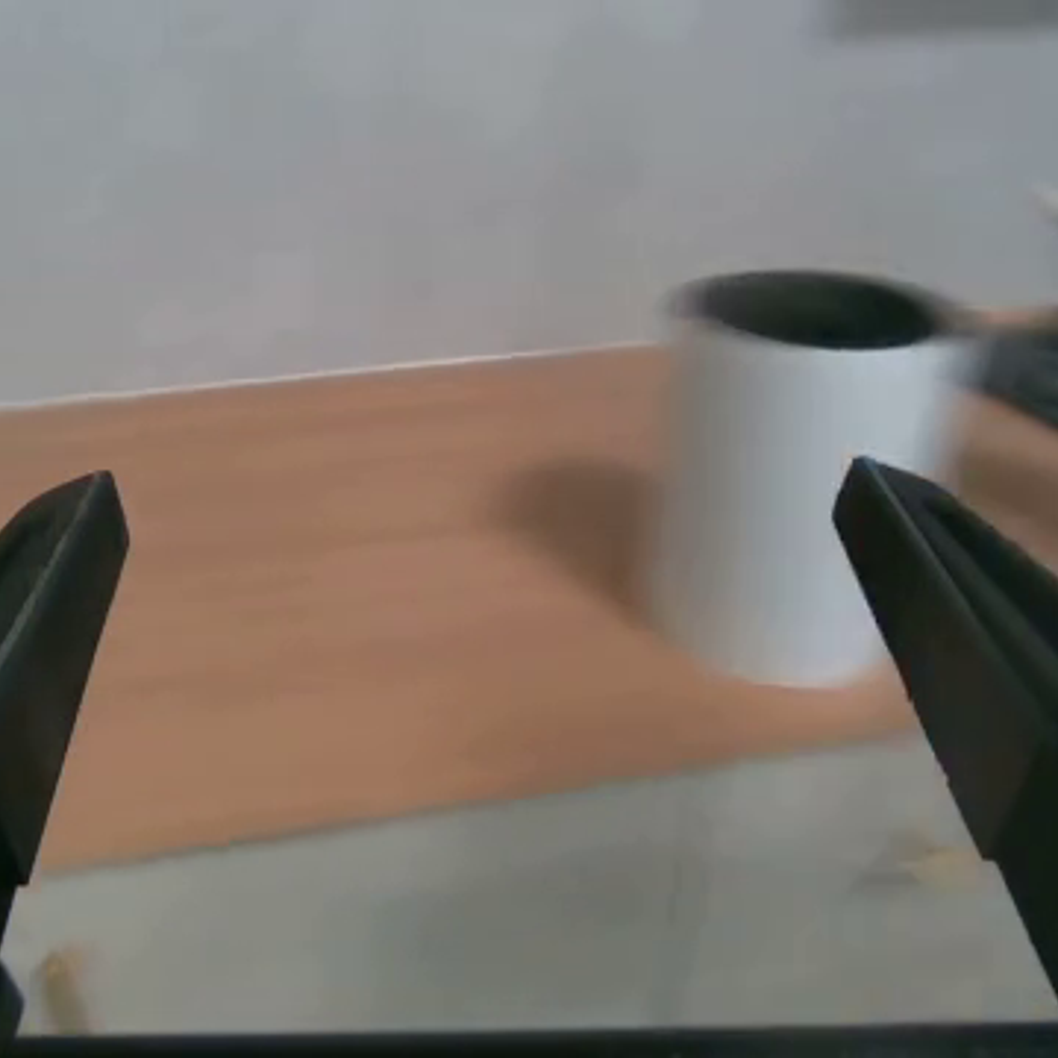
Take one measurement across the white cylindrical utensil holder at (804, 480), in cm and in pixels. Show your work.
True span ≈ 23.3 cm
Opposite edges: (786, 682), (824, 275)
Apparent span = √((824 − 786)² + (682 − 275)²) = 409 px
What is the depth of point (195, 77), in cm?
84.8
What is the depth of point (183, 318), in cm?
94.9
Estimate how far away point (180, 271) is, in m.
0.926
